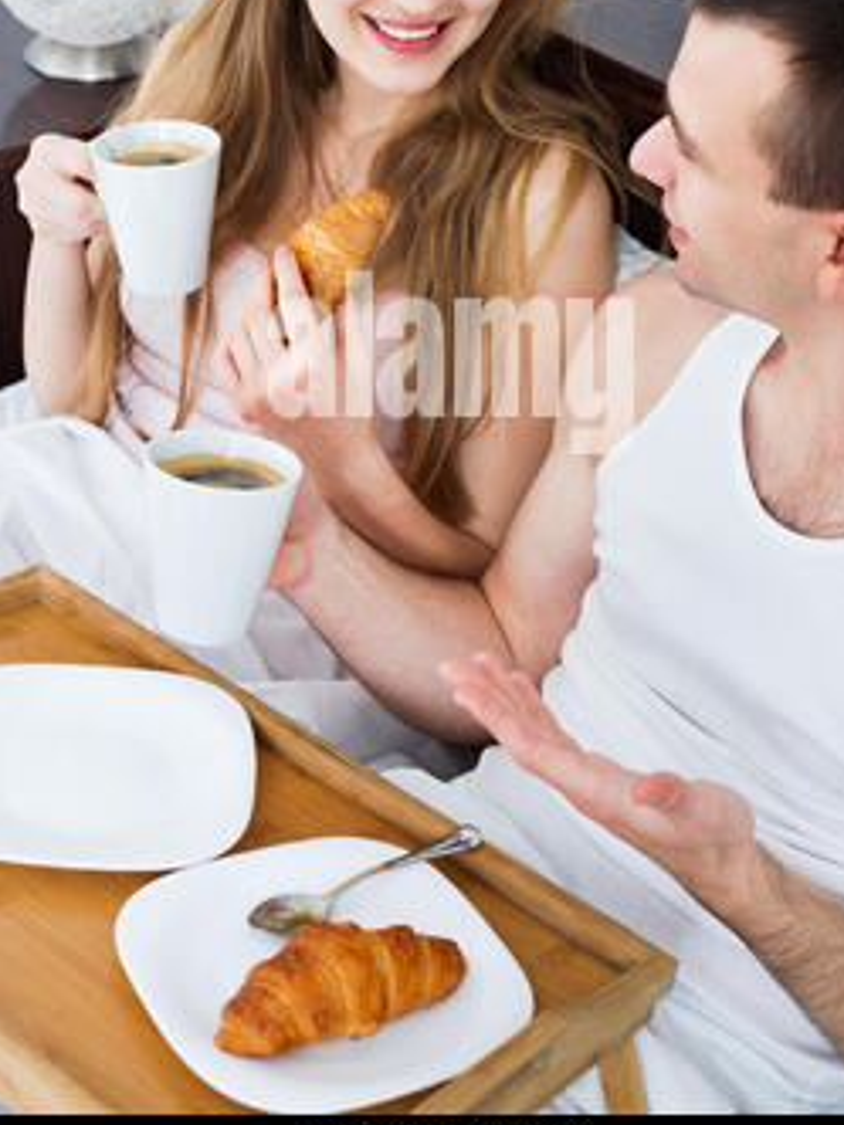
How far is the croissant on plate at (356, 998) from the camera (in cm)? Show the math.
Edge pixels: (219, 1017), (465, 964)
Actual span parallel to the image plane ≈ 13.7 cm
Span in pixels = sqrt((465 - 219)^2 + (1017 - 964)^2) = 252 px
Focal length ≈ 1810 px
Distance from the camera = focal length * actual span / span in pixels = 1810 * 13.7 / 252 = 98.4 cm
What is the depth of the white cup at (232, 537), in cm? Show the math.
Edge pixels: (208, 423), (208, 652)
Actual span parallel to the image plane ≈ 15.3 cm
Span in pixels = 652 - 423 = 229 px
Distance from the camera = focal length * actual span / span in pixels = 1810 * 15.3 / 229 = 120.9 cm
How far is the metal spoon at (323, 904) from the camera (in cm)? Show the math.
Edge pixels: (251, 926), (481, 840)
Actual span parallel to the image plane ≈ 14.5 cm
Span in pixels = sqrt((481 - 251)^2 + (926 - 840)^2) = 246 px
Distance from the camera = focal length * actual span / span in pixels = 1810 * 14.5 / 246 = 106.7 cm
